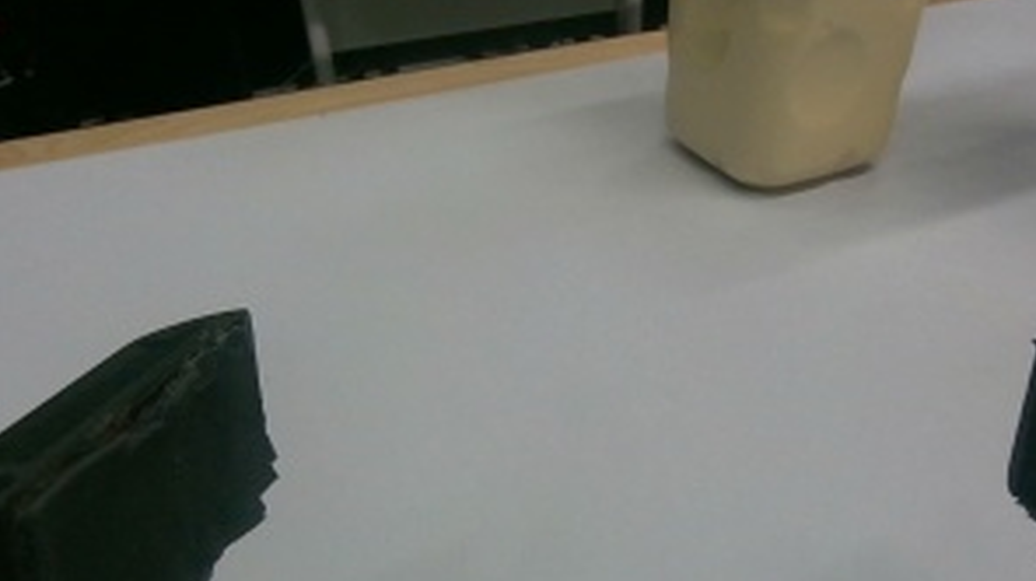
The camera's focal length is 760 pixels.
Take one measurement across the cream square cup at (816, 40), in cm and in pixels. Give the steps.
Actual size ≈ 9.8 cm
Edge pixels: (669, 35), (910, 44)
Size in pixels = √((910 − 669)² + (44 − 35)²) = 241 px
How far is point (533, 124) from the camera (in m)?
0.39
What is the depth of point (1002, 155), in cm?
35.6
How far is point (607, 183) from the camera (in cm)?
33.9
